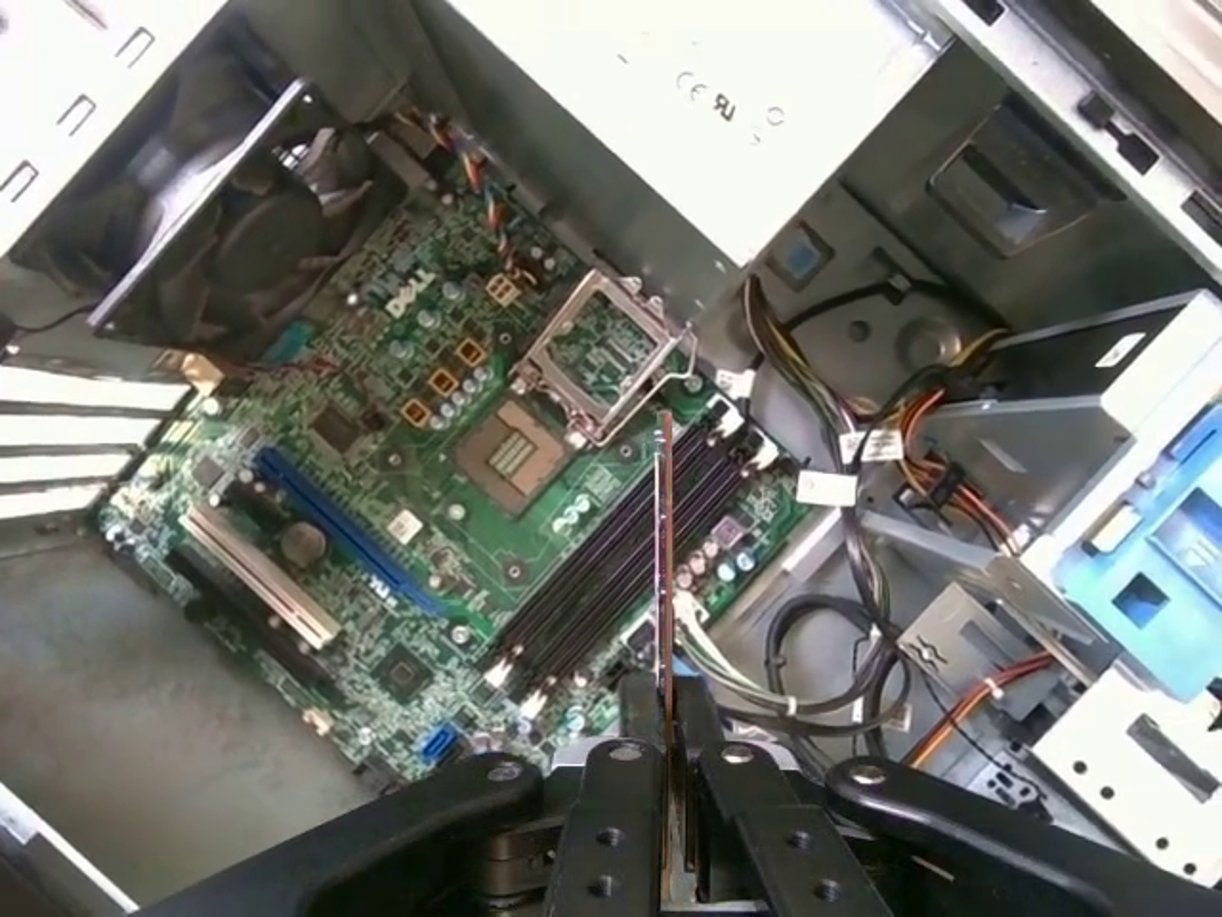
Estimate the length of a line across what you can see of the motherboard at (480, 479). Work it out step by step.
Actual size ≈ 24.7 cm
Endpoints: (281, 692), (650, 300)
Apparent size = √((650 - 281)² + (692 - 300)²) = 538 px
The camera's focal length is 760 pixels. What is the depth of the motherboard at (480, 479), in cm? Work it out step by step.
Distance = focal length × actual size / apparent size = 760 × 24.7 / 538 = 34.9 cm
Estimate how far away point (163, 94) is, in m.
0.19
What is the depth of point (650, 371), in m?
0.32
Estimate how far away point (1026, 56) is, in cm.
18.6
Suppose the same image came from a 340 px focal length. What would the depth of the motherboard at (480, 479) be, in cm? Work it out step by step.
Distance = focal length × actual size / apparent size = 340 × 24.7 / 538 = 15.6 cm
